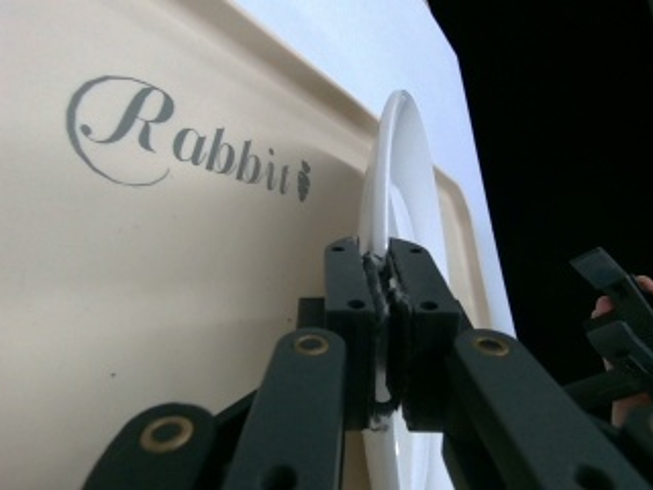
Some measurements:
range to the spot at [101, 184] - 10.6 centimeters
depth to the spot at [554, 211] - 112.8 centimeters
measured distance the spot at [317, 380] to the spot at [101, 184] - 7.5 centimeters
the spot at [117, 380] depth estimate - 10.1 centimeters
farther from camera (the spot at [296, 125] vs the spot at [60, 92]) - The spot at [296, 125]
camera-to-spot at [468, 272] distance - 39.3 centimeters
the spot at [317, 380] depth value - 6.4 centimeters
